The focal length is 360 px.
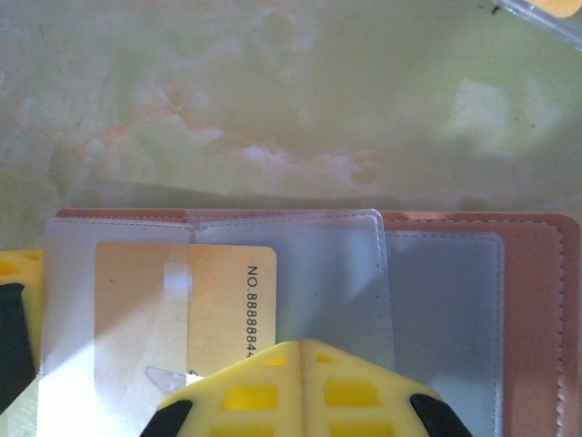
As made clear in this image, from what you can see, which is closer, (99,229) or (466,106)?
(466,106)

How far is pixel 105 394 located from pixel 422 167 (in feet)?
0.389

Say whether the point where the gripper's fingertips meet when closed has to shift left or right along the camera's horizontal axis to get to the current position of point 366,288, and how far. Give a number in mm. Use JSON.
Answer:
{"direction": "right", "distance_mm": 17}

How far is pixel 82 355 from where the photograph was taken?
4.41 inches

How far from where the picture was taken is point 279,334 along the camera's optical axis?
0.319ft

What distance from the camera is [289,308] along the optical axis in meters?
0.097

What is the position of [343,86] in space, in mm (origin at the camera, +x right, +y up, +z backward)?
(14, 37, -99)

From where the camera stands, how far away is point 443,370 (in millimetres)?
88

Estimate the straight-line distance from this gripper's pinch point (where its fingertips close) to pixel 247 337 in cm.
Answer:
1.6

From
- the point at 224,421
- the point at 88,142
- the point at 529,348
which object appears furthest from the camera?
the point at 88,142

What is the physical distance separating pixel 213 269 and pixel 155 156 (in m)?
0.047

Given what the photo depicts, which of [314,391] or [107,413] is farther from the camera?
[107,413]

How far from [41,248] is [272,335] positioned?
0.103 m

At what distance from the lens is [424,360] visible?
0.291 ft

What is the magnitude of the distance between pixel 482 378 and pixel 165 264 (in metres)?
0.090

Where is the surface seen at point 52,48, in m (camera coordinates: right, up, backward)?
(-0.093, 0.066, -0.135)

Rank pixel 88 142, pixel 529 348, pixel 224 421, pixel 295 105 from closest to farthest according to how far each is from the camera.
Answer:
pixel 224 421 < pixel 529 348 < pixel 295 105 < pixel 88 142

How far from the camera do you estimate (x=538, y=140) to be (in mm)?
84

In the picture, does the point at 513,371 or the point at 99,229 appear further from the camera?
the point at 99,229

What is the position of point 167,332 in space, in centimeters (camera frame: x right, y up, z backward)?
(-3.7, -3.4, -10.5)

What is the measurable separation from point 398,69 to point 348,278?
57 mm

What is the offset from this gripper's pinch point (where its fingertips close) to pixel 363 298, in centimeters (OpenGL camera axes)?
(1.7, 1.6, 0.0)

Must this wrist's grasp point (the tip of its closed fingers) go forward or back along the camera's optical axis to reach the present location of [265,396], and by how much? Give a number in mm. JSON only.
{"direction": "back", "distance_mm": 21}

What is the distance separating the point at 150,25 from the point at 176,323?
100mm

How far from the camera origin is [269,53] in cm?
10.6

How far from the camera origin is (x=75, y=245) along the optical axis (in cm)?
11.3

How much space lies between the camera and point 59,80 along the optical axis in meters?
0.134
